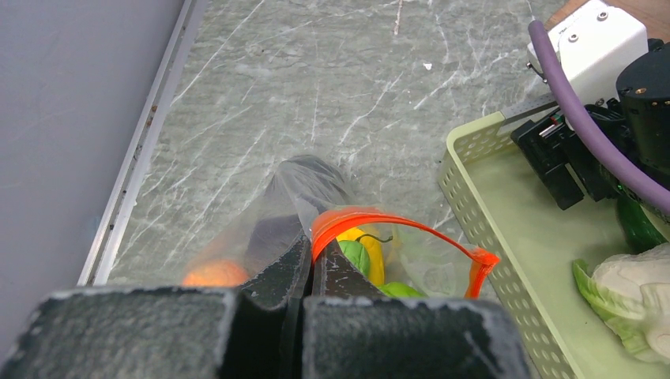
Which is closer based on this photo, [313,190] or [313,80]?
[313,190]

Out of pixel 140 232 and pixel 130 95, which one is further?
pixel 130 95

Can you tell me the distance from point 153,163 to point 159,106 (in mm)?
88

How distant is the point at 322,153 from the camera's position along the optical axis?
0.40 m

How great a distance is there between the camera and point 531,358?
0.31 m

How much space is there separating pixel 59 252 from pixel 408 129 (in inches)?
16.48

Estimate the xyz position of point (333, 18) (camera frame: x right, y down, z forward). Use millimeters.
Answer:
(-1, -243, 475)

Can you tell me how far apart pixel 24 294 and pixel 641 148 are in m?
0.52

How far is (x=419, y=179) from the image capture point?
388 mm

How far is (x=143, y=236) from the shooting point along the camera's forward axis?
0.38 m

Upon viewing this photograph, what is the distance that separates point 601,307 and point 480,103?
0.823 ft

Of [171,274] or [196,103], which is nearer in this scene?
[171,274]

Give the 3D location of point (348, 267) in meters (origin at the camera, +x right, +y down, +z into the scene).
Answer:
(0.004, 0.021, 0.095)

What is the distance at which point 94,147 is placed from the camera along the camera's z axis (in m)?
0.40

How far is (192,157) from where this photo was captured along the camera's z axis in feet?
1.34

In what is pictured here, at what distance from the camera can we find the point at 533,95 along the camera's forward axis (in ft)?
1.38

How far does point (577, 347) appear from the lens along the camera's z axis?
0.32 m
